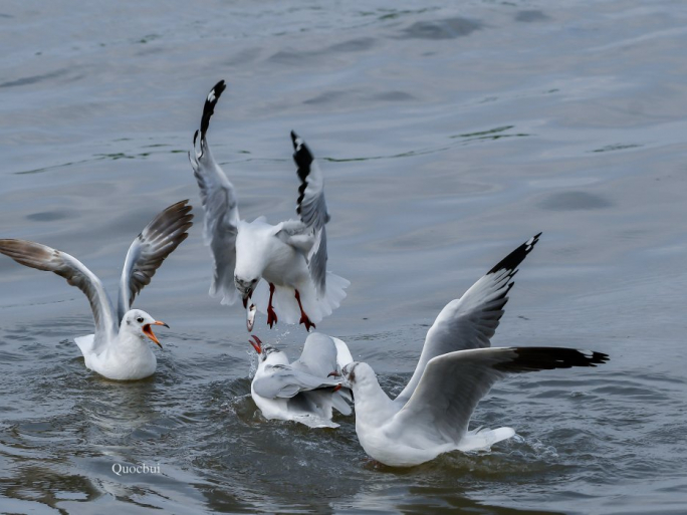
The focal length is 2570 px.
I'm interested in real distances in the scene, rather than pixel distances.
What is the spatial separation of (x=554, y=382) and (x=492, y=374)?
3.26 metres

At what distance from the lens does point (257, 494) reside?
13.5 metres

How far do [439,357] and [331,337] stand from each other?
16.1 ft

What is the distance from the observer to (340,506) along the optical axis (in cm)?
1313

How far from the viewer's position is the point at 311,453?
1494 centimetres

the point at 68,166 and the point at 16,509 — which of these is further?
the point at 68,166

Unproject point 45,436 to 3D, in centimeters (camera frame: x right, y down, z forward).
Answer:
(-178, 107, 1540)

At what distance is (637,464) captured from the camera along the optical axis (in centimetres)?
1413

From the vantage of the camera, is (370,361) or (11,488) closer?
(11,488)

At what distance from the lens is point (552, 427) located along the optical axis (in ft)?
50.9

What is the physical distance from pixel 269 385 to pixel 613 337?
3.92 meters

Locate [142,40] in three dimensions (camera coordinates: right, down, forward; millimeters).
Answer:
(-3103, -3342, 39667)

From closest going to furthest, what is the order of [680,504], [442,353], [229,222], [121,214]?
[680,504], [442,353], [229,222], [121,214]

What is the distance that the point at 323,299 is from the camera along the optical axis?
63.7ft

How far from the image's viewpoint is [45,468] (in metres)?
14.2

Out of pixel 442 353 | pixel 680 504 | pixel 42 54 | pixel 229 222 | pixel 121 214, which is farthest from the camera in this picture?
pixel 42 54

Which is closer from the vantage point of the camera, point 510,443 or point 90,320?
point 510,443

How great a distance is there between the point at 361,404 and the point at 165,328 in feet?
19.5

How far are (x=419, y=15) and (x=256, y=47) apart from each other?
3.51 m

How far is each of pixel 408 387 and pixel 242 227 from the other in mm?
3593

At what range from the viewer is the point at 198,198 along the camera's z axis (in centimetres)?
2691

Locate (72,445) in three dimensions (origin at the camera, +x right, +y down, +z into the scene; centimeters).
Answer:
(-158, 110, 1504)

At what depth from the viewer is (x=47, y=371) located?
18289mm
